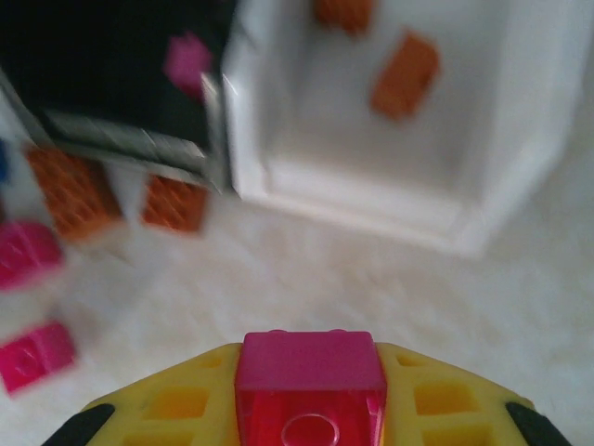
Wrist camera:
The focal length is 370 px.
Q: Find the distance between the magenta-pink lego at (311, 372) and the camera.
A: 7.5 centimeters
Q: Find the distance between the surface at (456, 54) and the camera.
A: 20.0 centimeters
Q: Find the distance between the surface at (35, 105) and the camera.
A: 18.3 centimeters
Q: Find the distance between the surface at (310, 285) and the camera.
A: 20.9 centimeters
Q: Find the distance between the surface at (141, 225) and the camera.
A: 22.5 centimeters
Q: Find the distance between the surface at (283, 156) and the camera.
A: 17.0 centimeters
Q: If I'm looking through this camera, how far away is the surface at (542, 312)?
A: 19.2 centimeters
